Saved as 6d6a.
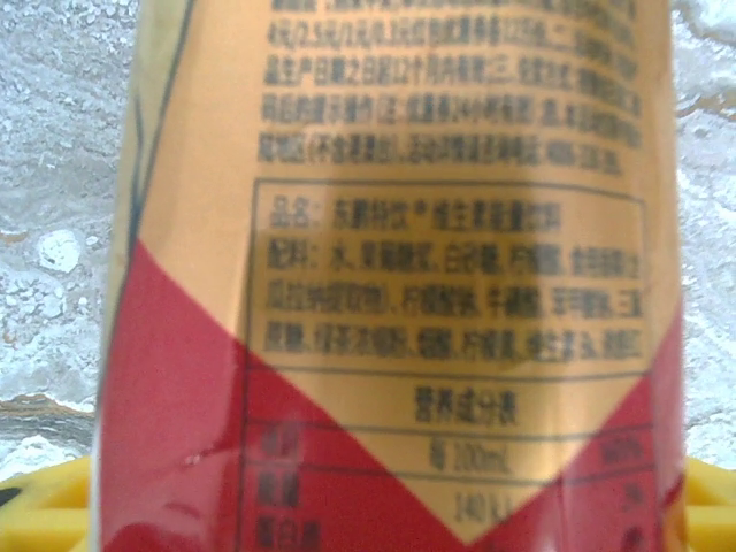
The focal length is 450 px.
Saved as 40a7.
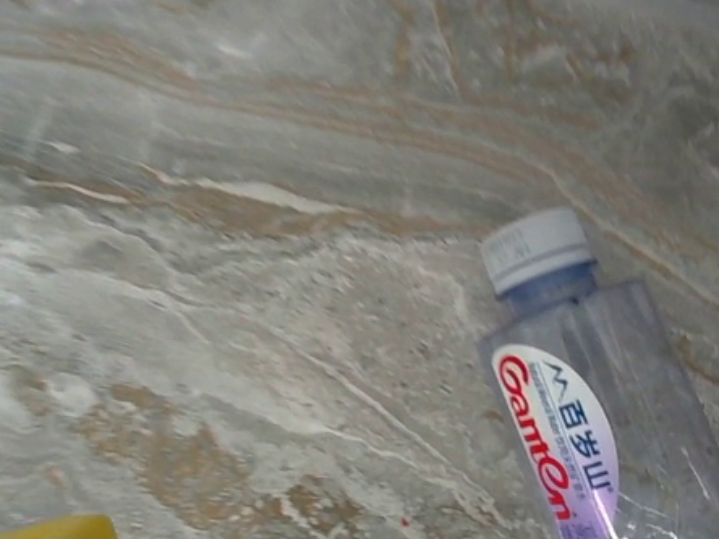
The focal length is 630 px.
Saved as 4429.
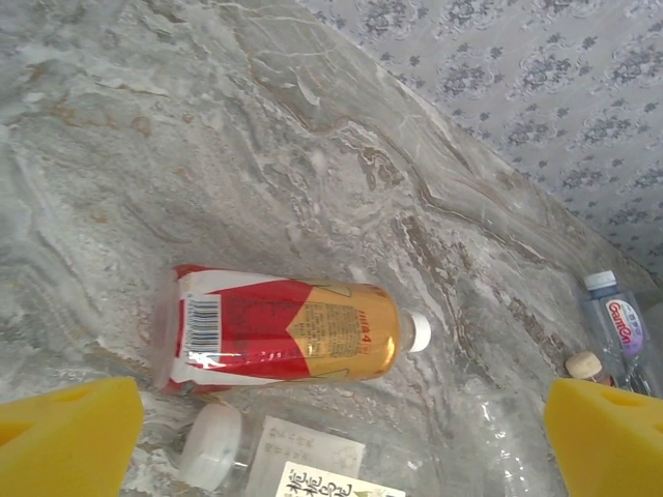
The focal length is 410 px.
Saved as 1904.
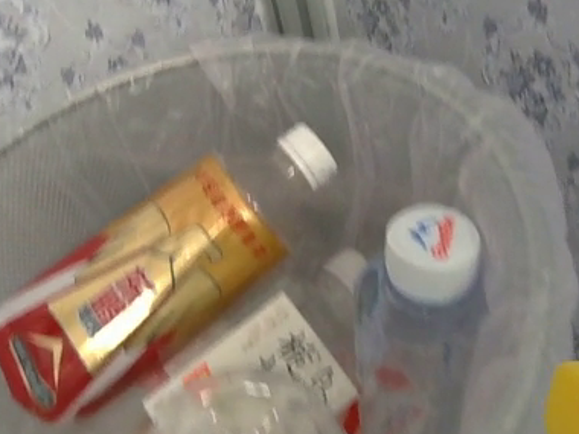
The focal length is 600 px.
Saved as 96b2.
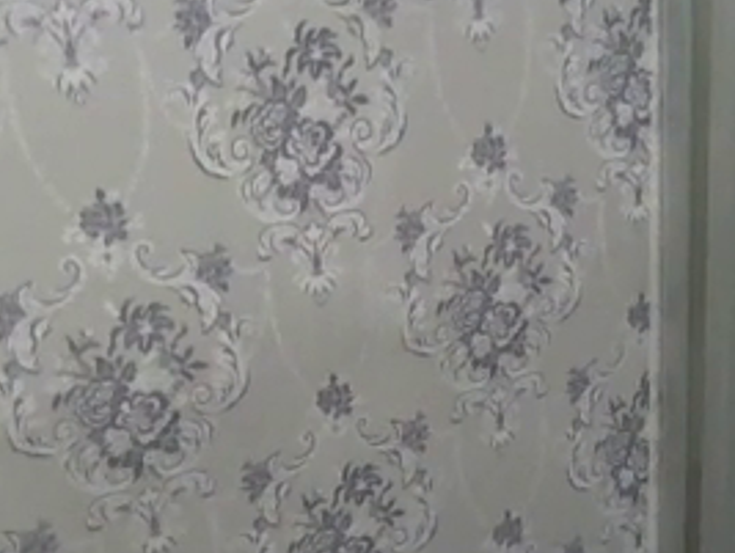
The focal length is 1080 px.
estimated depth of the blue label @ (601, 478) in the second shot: 0.155 m
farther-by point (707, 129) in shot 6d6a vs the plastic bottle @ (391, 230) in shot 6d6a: 0.040 m
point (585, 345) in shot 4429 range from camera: 0.488 m
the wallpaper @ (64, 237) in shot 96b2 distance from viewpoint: 0.274 m
